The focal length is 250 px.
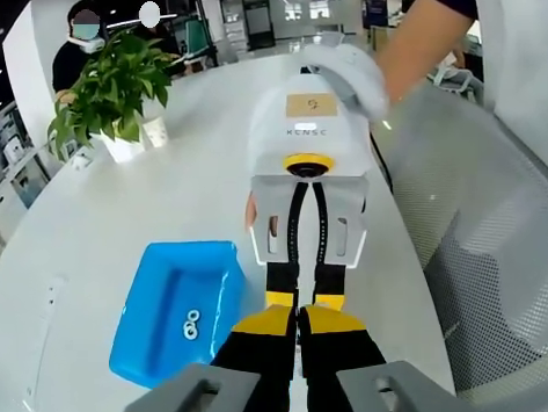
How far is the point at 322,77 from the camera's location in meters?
0.120

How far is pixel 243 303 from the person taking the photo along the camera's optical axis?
10.20 inches

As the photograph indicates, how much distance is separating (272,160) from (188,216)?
29.8 centimetres

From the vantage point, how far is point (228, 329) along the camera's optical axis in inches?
8.48

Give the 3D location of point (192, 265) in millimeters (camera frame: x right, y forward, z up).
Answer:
(-103, 292, -74)

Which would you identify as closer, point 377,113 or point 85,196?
point 377,113

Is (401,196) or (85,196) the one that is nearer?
(401,196)

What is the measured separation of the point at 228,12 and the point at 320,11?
2.051m

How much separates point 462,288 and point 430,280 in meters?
0.046

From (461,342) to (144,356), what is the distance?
0.346 metres

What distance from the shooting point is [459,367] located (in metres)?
0.155

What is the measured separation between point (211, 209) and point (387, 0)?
5.805 m

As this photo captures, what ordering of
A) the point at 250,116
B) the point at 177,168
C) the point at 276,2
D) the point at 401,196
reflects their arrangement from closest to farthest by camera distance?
the point at 401,196 → the point at 177,168 → the point at 250,116 → the point at 276,2

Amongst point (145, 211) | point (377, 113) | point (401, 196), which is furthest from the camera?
point (145, 211)

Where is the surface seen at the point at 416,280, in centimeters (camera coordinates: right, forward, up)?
(15.7, 23.2, -8.5)

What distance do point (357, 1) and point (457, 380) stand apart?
5972 millimetres

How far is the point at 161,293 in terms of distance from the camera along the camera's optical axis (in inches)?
10.90

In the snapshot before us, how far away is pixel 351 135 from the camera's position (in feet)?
0.375

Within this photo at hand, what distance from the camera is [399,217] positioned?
303mm

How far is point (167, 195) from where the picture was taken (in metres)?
0.441

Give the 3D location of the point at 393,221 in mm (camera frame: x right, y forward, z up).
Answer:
(159, 300, -21)

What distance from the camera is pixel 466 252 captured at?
0.220 m

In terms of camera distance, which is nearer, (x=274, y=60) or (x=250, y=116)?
(x=250, y=116)
